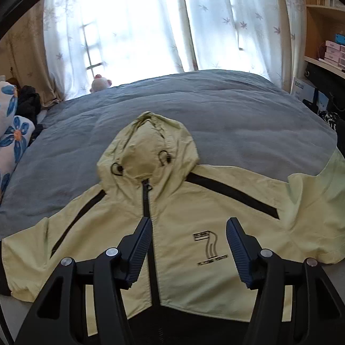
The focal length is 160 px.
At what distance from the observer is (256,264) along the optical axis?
0.062 m

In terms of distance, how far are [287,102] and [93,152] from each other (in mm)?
826

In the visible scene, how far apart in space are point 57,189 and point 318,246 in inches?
24.90

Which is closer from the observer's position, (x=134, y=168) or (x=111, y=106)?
(x=134, y=168)

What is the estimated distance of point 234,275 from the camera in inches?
7.76

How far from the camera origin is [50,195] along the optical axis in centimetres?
38.3

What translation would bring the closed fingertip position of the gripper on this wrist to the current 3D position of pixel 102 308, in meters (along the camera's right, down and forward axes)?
(-0.038, 0.006, -0.090)

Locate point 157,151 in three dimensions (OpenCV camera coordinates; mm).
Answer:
(-35, -48, 382)

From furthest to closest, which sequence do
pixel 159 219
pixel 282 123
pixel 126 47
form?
pixel 126 47 > pixel 282 123 > pixel 159 219

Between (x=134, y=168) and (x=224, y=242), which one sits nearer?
(x=224, y=242)

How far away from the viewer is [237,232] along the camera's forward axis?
0.285 ft

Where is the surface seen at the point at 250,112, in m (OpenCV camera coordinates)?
(0.274, -0.220, 0.514)

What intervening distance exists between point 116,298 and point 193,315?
7.97 inches

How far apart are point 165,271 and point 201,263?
58 mm

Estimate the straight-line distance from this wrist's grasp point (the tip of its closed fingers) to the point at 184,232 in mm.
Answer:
152

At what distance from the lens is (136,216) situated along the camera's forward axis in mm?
302

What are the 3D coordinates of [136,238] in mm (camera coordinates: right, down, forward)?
(-21, 37, 86)

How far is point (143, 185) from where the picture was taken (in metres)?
0.354

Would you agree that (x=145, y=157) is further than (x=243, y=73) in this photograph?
No

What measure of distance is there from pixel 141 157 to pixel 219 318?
0.356 metres

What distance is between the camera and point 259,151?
38.1 cm

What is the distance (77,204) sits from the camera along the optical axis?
0.340 meters

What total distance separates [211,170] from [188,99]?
392 millimetres

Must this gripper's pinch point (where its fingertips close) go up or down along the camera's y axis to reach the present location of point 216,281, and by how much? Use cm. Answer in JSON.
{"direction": "down", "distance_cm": 12.0}

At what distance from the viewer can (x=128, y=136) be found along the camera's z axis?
45.1 centimetres

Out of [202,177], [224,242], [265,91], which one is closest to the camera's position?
[224,242]

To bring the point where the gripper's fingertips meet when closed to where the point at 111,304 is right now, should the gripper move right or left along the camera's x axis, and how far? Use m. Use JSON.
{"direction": "left", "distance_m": 0.035}
